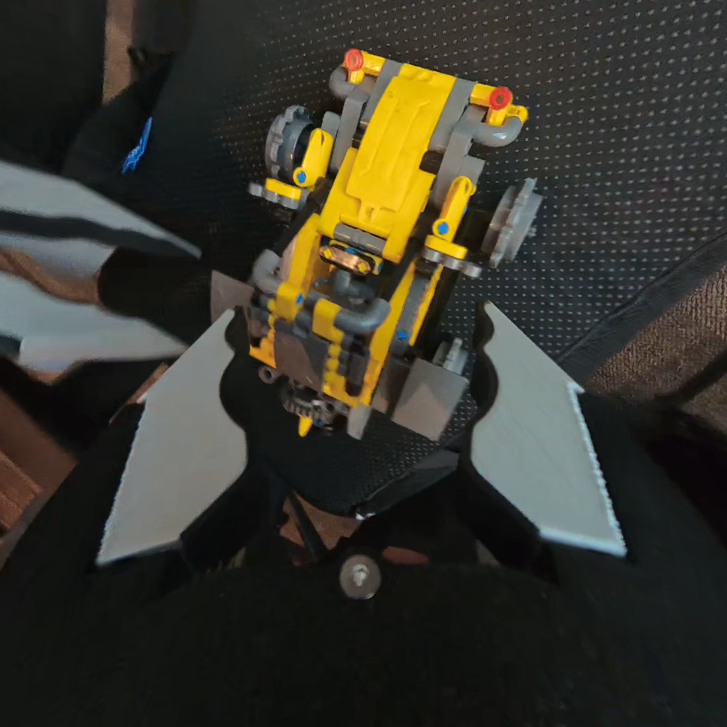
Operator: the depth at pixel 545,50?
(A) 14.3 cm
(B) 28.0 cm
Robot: (A)
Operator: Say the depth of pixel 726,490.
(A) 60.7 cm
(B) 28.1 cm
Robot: (A)
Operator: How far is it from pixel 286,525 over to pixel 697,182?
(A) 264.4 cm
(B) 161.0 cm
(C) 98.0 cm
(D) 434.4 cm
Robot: (B)
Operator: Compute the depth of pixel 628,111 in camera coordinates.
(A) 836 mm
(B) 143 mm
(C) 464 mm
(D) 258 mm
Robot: (B)
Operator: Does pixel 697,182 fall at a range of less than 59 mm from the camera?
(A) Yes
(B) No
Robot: (B)
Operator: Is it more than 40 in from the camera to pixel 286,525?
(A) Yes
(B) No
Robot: (A)
